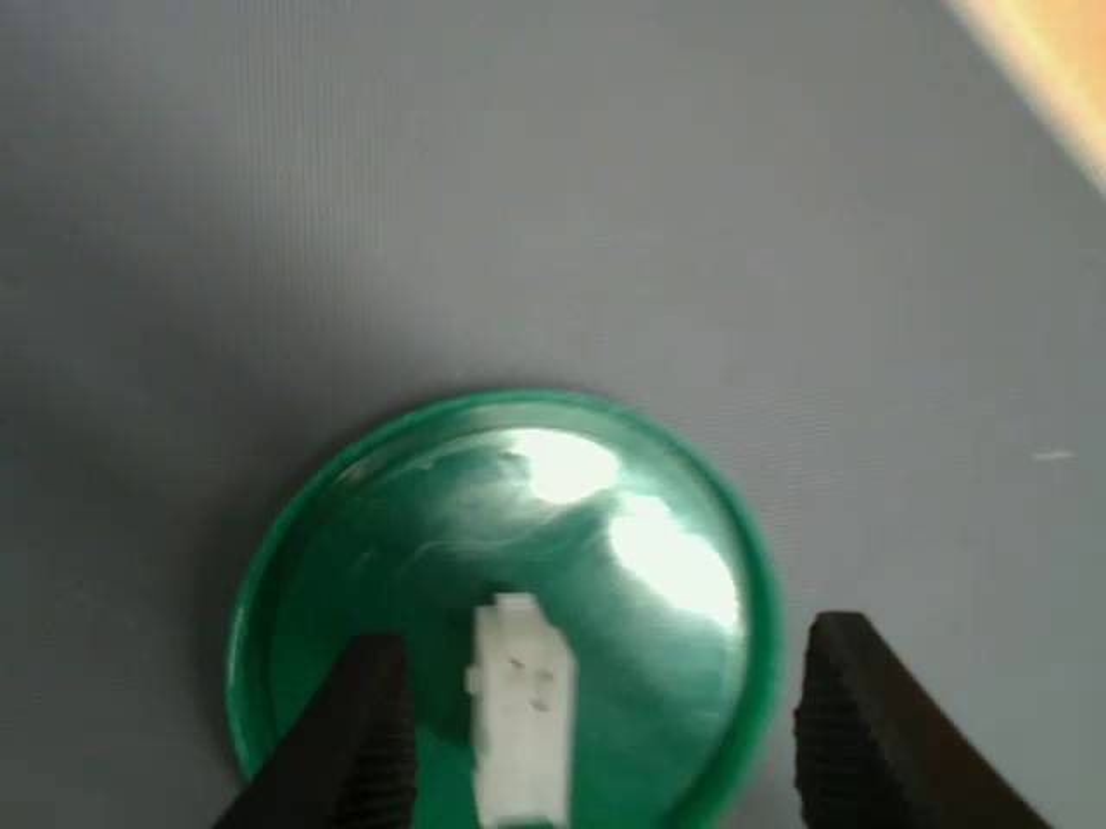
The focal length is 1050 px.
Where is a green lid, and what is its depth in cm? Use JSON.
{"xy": [555, 496], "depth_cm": 16.6}
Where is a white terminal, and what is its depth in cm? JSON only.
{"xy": [521, 683], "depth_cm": 14.7}
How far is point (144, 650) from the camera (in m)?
0.164
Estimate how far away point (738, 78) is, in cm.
16.3
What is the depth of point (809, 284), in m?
0.171
